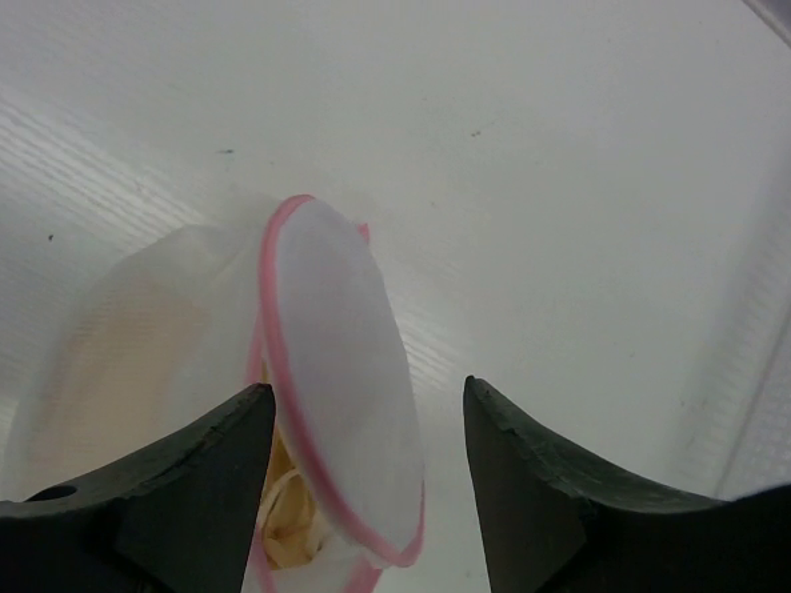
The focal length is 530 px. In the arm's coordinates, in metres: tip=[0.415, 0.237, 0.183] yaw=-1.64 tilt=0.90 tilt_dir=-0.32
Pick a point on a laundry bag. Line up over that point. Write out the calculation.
Laundry bag: pixel (214, 312)
Where the gripper would land: (297, 356)
Gap right in the picture ~ -0.044 m
Gap up in the picture ~ 0.025 m
Picture right, in the arm's axes = (cos(yaw), sin(yaw)) = (cos(-1.64), sin(-1.64)) = (-0.069, -0.998)
Picture up, in the arm's axes = (-sin(yaw), cos(yaw)) = (0.998, -0.069)
Move = gap right * picture right + gap up * picture up = -0.044 * (-0.069, -0.998) + 0.025 * (0.998, -0.069) = (0.028, 0.042) m
New position = tip + move = (0.415, 0.237) + (0.028, 0.042) = (0.443, 0.279) m
Distance to move = sqrt(0.028**2 + 0.042**2) = 0.050 m
Lined up before moving (within 0.02 m)? 0.050 >= 0.02, so no
